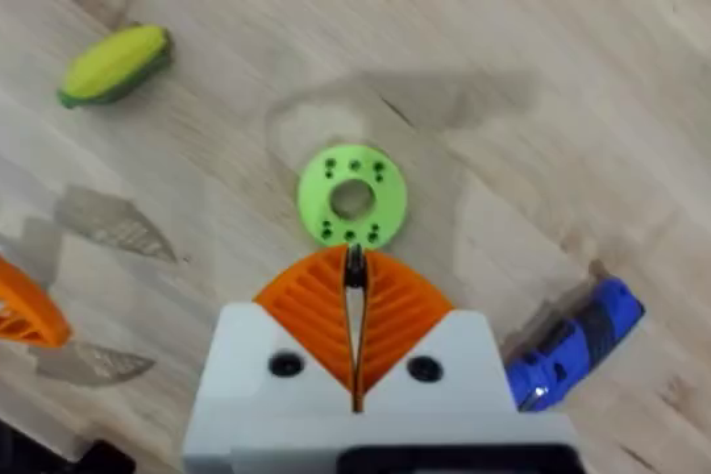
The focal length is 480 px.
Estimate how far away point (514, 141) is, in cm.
39.3
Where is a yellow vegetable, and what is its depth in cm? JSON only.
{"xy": [113, 66], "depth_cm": 33.7}
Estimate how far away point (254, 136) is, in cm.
38.7
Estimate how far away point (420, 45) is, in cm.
36.8
